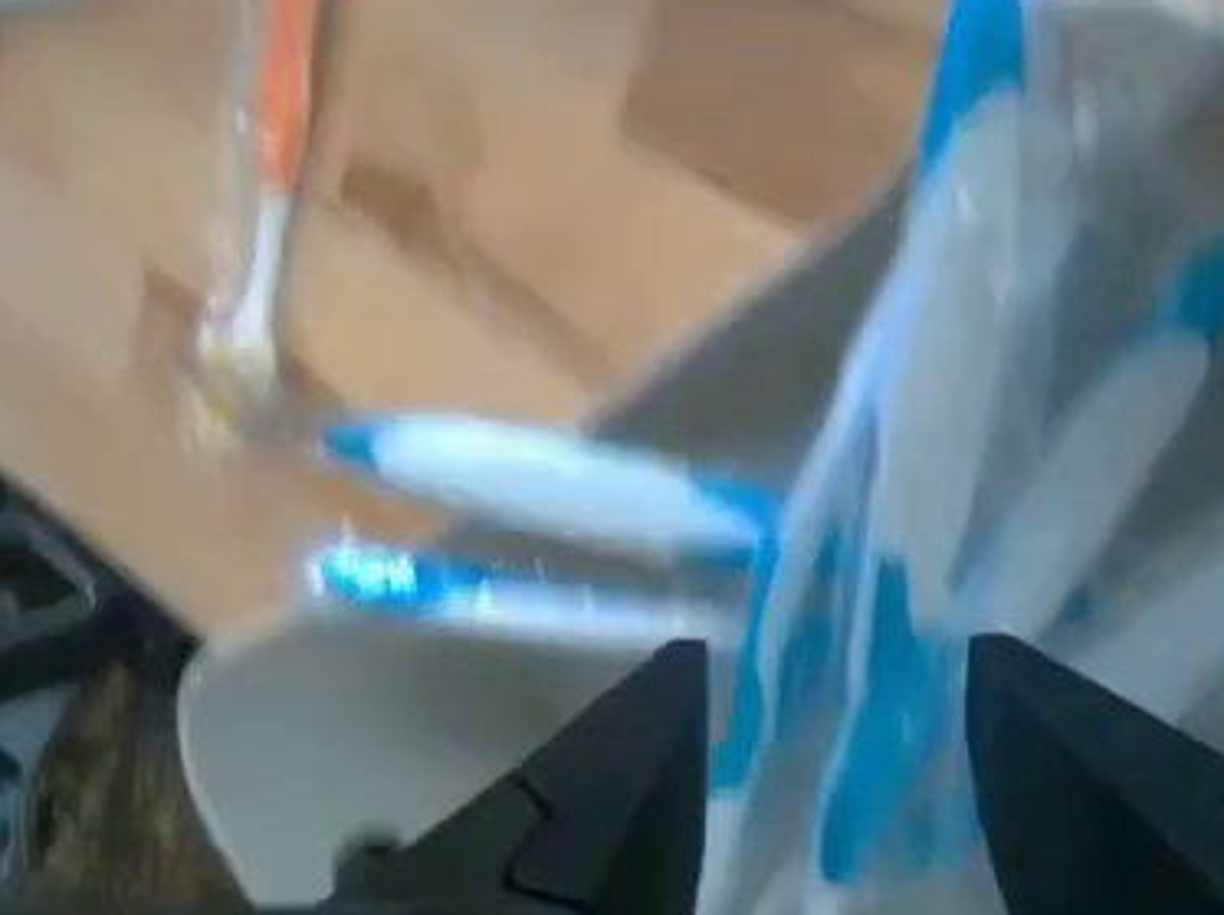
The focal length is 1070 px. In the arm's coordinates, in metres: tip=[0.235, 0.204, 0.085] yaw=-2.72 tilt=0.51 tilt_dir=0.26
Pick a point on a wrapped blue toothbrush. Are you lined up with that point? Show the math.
Wrapped blue toothbrush: pixel (904, 526)
Spot straight below the gripper: (970, 567)
Error right in the image ≈ -0.008 m
Error up in the image ≈ 0.006 m
Image right, in the arm's axes = (cos(yaw), sin(yaw)) = (cos(-2.72), sin(-2.72)) = (-0.912, -0.409)
Image up, in the arm's axes = (-sin(yaw), cos(yaw)) = (0.409, -0.912)
Move = error right * image right + error up * image up = -0.008 * (-0.912, -0.409) + 0.006 * (0.409, -0.912) = (0.010, -0.002) m
Goal = tip + move = (0.235, 0.204) + (0.010, -0.002) = (0.245, 0.202) m
Length of the move = sqrt(0.010^2 + (-0.002)^2) = 0.010 m
Lined up (within 0.02 m)? 0.010 < 0.02, so yes
